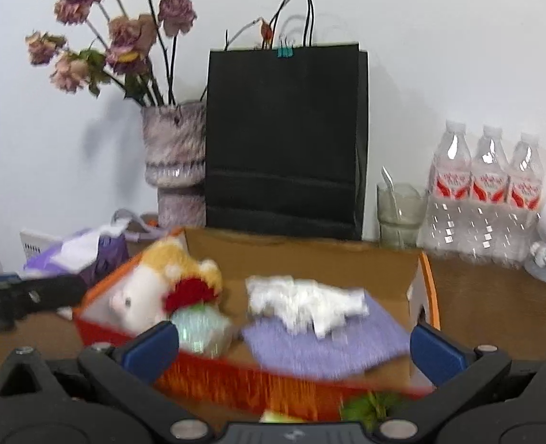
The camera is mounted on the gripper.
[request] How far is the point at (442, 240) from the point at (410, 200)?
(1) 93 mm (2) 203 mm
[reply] 1
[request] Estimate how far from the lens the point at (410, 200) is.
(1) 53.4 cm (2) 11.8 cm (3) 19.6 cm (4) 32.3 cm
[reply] 1
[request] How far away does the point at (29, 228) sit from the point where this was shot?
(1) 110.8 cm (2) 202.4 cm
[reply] 1
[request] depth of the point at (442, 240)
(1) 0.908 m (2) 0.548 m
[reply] 2
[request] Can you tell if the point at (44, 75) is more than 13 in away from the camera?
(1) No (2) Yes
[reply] 2
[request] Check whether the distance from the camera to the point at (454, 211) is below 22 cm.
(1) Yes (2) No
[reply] 2
